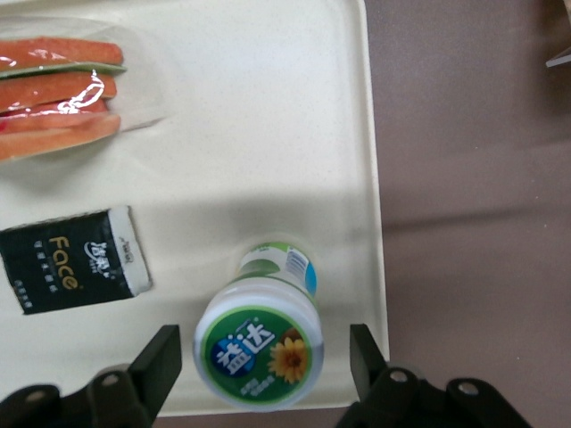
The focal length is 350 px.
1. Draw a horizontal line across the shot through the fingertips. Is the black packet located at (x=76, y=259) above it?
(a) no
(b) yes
(b)
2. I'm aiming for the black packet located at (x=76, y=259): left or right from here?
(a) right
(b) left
(b)
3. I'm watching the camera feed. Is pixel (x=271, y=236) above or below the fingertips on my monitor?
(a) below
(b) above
(b)
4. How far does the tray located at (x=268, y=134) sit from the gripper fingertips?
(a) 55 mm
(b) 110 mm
(b)
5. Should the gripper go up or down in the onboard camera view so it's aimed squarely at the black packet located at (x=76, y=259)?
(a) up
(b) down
(a)
